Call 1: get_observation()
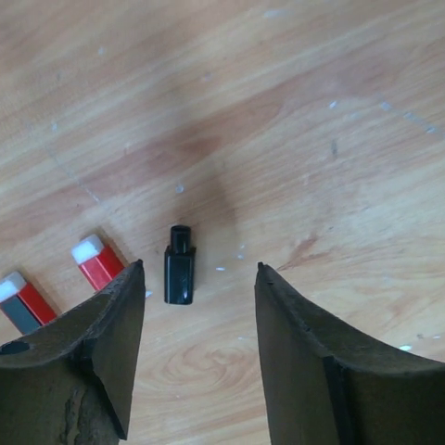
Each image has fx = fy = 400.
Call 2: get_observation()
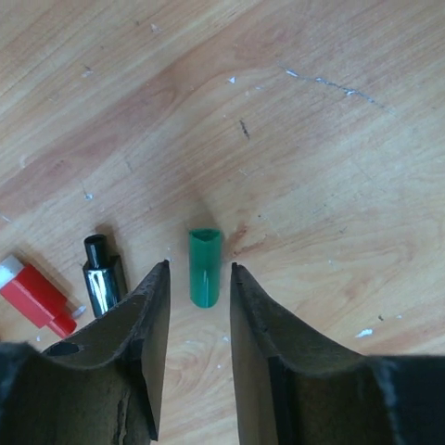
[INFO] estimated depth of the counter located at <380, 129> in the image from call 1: 6.1 inches.
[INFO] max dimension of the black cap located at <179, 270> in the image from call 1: 1.4 inches.
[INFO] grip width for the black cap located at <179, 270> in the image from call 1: 0.5 inches.
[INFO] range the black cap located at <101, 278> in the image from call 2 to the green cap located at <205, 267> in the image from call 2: 1.6 inches.
